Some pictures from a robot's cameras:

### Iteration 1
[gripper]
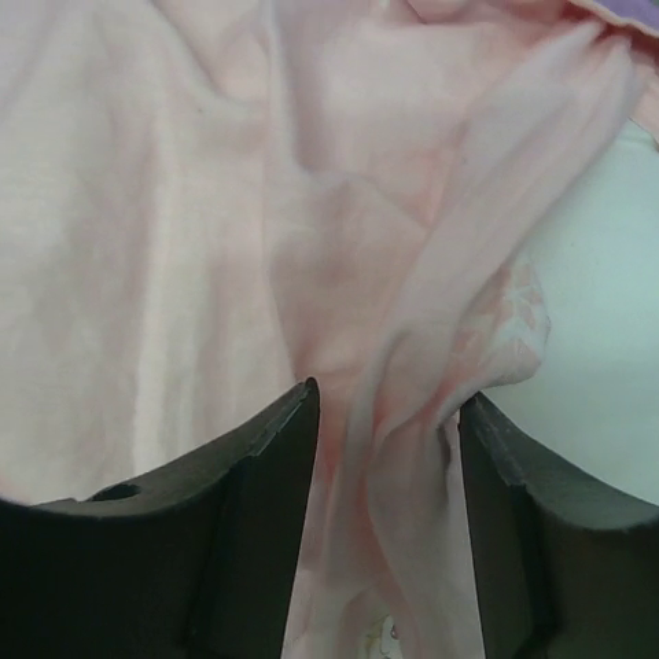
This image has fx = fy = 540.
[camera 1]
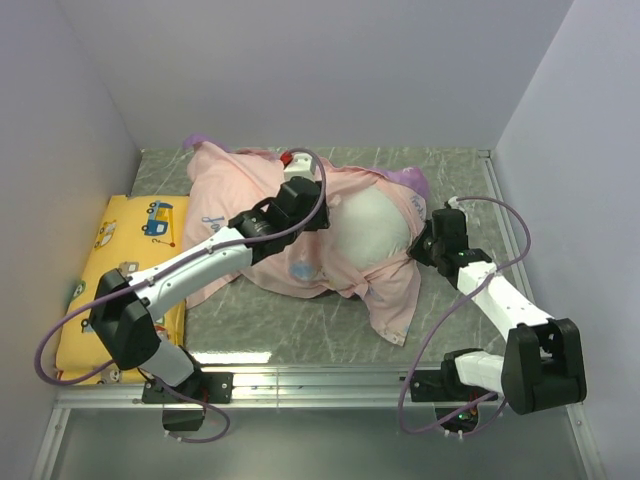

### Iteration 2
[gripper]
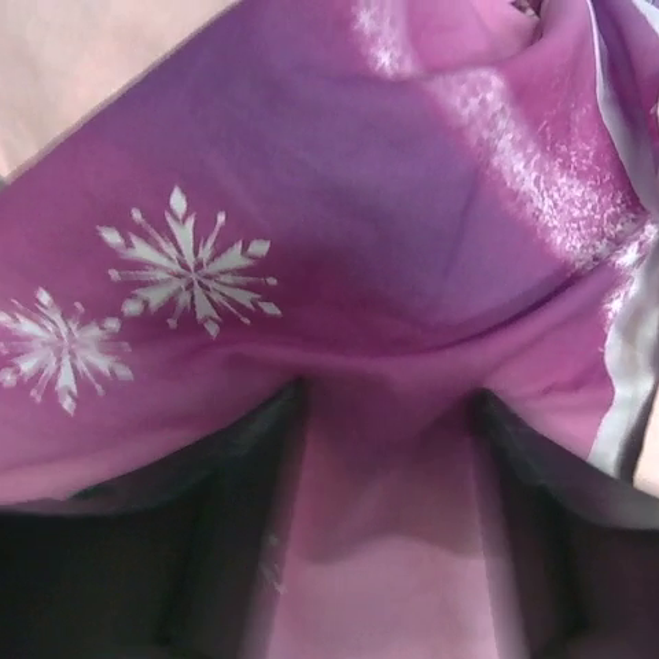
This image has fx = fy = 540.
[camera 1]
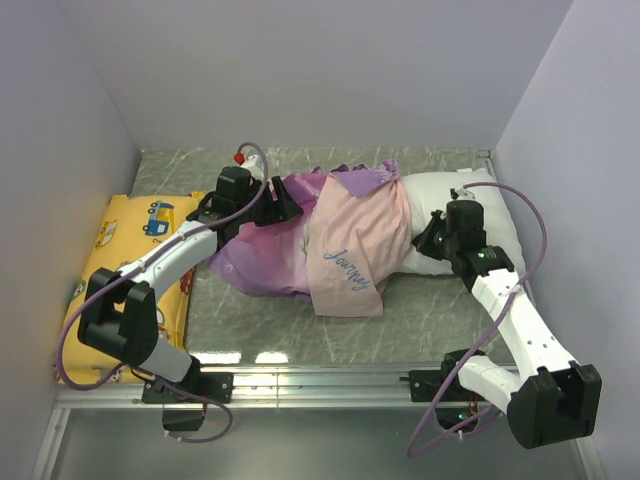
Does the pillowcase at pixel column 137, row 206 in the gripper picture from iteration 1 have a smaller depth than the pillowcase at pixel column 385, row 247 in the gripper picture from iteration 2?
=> no
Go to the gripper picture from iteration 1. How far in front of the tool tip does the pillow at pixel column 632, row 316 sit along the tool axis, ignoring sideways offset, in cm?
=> 6.3 cm
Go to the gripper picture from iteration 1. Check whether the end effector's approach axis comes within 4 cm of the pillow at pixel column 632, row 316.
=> no
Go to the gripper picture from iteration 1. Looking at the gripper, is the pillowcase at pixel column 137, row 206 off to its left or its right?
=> left
